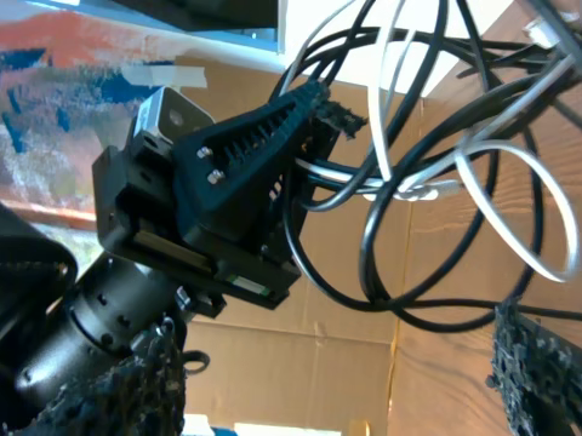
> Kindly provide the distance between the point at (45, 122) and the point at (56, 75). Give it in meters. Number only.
0.112
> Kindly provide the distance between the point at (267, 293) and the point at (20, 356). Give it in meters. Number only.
0.120
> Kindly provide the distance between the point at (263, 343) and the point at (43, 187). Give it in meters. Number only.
0.582
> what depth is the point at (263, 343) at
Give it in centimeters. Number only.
86.5
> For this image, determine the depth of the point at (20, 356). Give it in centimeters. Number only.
19.6
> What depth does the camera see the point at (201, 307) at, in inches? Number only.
7.5
